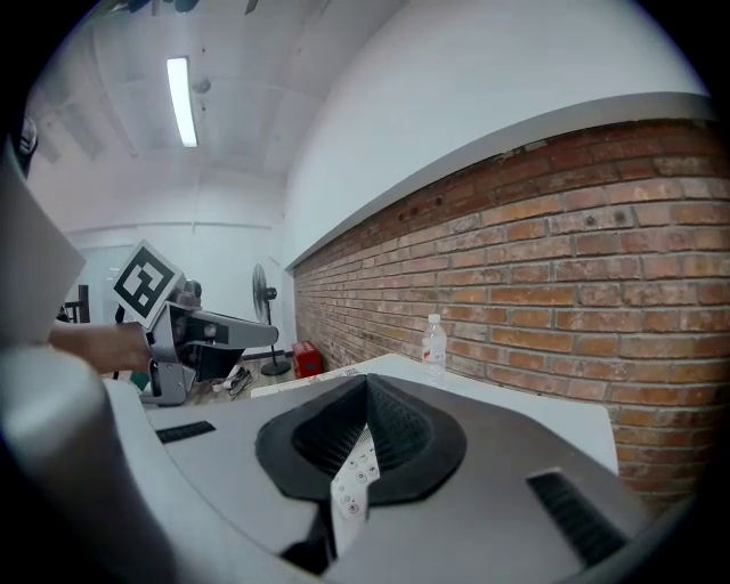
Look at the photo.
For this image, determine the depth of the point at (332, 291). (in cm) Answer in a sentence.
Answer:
The camera sees the point at (332, 291) at a depth of 137.6 centimeters.
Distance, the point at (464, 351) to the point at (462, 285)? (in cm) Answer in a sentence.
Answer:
The distance separating the point at (464, 351) and the point at (462, 285) is roughly 22.2 centimeters.
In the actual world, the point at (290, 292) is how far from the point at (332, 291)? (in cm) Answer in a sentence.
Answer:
The segment joining the point at (290, 292) and the point at (332, 291) has a length of 162.3 centimeters.
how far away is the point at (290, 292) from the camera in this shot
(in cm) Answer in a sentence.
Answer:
The point at (290, 292) appears at a camera distance of 267.9 centimeters.
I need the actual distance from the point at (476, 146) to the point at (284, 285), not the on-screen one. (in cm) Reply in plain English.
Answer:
Straight-line distance, the point at (476, 146) to the point at (284, 285): 285.6 centimeters.
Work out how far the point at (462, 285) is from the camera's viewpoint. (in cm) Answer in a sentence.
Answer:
Seen from the camera, the point at (462, 285) lies at a depth of 52.5 centimeters.
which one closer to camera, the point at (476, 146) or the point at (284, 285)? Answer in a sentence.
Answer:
When the point at (476, 146) and the point at (284, 285) are compared by distance to the camera, the closer is the point at (476, 146).
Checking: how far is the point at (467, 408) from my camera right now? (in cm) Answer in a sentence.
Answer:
Looking through the camera, the point at (467, 408) is about 6.5 centimeters away.
